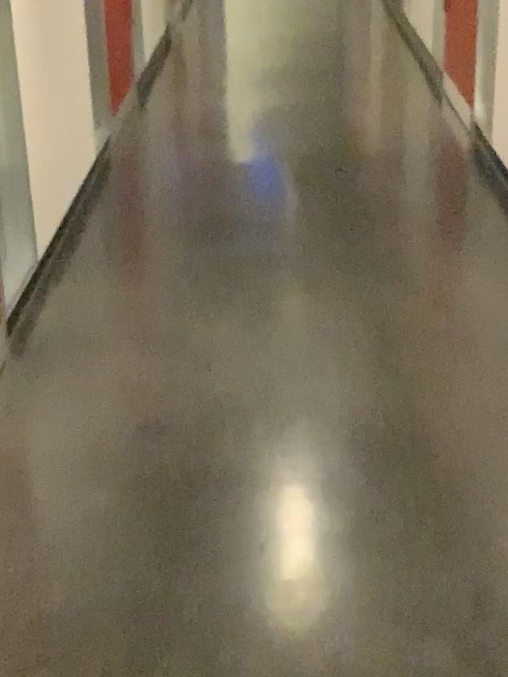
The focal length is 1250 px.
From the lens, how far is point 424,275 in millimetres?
3639

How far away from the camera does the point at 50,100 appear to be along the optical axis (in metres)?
3.99

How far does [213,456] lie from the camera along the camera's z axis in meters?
2.63

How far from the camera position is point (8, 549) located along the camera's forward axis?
2.30 meters

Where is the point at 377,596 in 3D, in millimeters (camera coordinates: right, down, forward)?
(212, 443, 2142)

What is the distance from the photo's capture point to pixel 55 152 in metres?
4.09

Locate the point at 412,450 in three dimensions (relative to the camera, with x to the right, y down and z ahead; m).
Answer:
(0.33, 0.24, 2.63)

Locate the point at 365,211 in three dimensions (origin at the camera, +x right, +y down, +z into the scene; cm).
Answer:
(38, -43, 426)

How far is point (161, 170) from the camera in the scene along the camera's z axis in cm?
480

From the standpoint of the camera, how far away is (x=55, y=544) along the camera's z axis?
91.4 inches

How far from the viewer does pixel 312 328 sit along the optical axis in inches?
129

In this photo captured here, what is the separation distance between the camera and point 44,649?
2013mm
